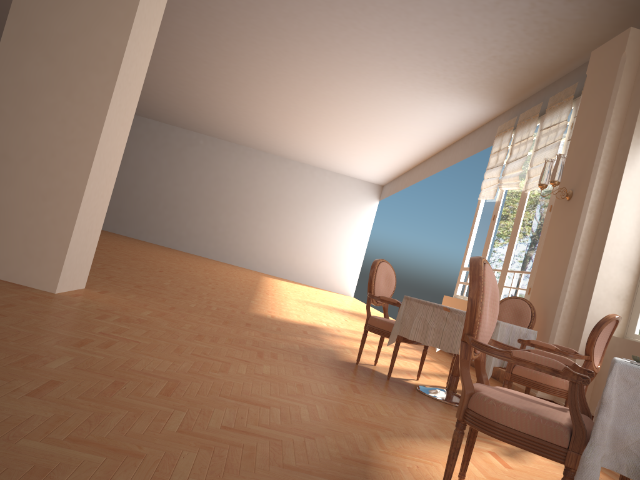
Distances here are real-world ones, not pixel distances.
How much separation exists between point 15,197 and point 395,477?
11.5 feet

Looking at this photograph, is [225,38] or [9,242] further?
[225,38]

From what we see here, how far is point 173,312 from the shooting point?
4.80 metres

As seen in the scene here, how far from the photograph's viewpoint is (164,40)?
10.3 m

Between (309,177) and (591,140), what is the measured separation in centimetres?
1440

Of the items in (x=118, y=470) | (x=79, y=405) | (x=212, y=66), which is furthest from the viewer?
(x=212, y=66)

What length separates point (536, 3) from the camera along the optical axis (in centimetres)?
585

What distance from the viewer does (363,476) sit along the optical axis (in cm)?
208

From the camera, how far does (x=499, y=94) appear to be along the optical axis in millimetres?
8545

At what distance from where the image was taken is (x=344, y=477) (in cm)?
202

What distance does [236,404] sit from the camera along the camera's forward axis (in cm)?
258

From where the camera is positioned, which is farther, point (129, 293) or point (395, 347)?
point (129, 293)

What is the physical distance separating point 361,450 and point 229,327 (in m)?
2.62

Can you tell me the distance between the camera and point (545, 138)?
277 inches

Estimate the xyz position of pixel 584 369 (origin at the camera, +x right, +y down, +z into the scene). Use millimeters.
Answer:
(1058, 492, 2220)

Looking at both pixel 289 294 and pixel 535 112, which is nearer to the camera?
pixel 535 112

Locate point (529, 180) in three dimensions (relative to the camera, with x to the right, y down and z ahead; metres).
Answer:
(2.71, -0.86, 7.17)

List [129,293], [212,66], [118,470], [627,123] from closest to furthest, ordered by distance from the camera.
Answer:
[118,470] < [627,123] < [129,293] < [212,66]

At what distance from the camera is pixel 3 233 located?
414cm

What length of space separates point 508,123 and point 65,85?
6491 millimetres

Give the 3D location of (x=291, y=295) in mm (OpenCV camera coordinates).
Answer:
(-573, 992, 11175)

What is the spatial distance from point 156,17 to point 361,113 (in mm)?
7118

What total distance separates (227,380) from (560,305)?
3.13 metres
